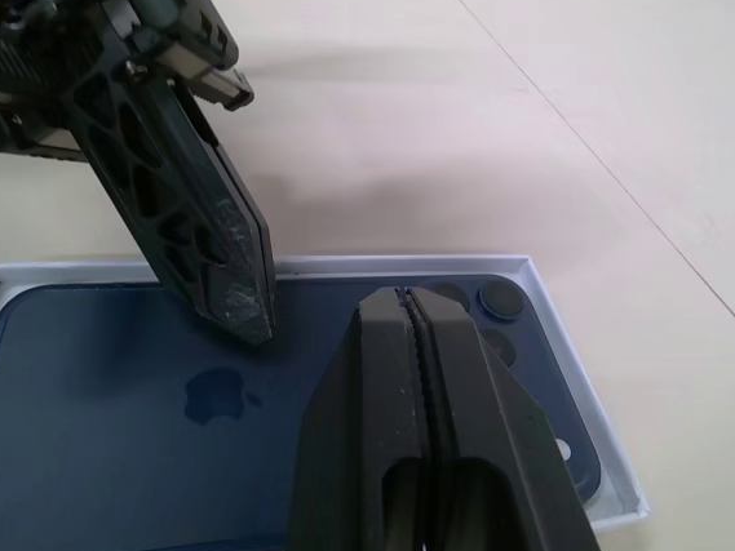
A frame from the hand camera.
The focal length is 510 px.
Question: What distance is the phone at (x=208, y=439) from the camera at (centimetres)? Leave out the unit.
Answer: 12.0

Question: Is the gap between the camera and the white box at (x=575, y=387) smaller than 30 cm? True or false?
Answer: true

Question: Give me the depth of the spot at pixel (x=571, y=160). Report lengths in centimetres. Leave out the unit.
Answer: 25.3

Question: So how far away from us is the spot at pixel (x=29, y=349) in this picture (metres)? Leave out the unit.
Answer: 0.128

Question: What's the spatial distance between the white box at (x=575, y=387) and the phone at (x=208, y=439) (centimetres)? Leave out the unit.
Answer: 11.4

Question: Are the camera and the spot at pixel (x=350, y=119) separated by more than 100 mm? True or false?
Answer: true

